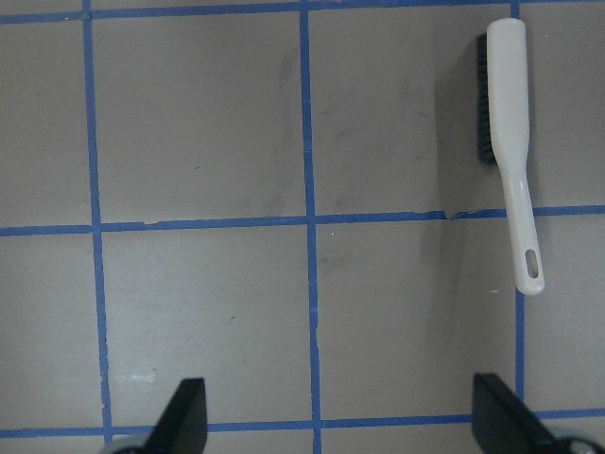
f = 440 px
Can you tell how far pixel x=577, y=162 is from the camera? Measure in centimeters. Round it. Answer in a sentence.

Along the camera's viewing axis, pixel x=577, y=162 is 49 cm out.

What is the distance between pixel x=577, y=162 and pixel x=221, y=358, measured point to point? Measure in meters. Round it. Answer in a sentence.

The distance of pixel x=577, y=162 from pixel x=221, y=358 is about 0.47 m.

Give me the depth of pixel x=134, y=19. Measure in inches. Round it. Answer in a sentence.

The distance from the camera to pixel x=134, y=19 is 19 in.

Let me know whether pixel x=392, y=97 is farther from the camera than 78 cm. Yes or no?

No

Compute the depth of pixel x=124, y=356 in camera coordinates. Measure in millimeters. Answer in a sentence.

Pixel x=124, y=356 appears at a camera distance of 507 mm.

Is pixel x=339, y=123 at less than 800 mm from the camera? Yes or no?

Yes

